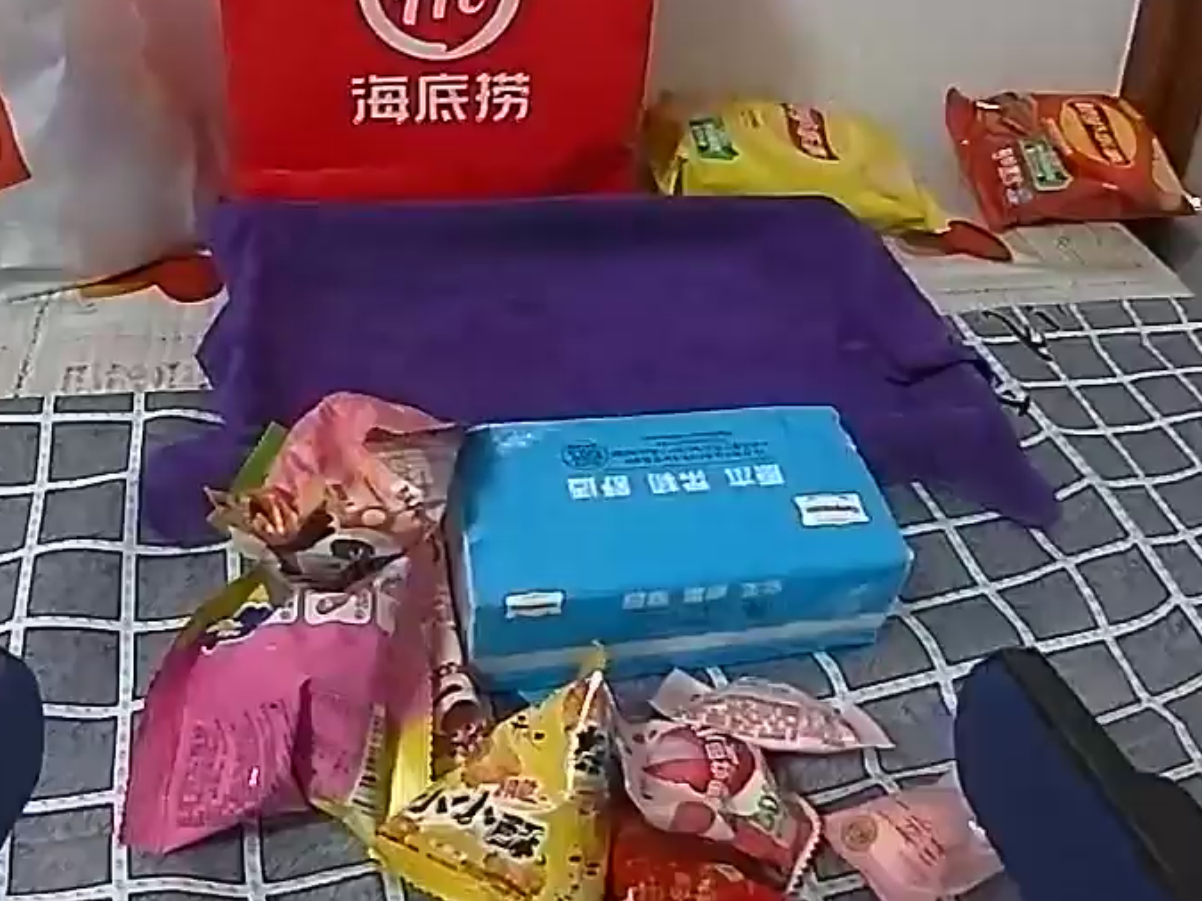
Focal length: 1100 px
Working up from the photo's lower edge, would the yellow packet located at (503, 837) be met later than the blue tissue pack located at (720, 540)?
No.

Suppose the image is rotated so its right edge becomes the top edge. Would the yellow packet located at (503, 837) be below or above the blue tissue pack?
Below.

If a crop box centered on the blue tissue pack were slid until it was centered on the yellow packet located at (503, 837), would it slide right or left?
Left.

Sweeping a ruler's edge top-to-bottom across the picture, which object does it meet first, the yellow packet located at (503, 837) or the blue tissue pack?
The blue tissue pack.

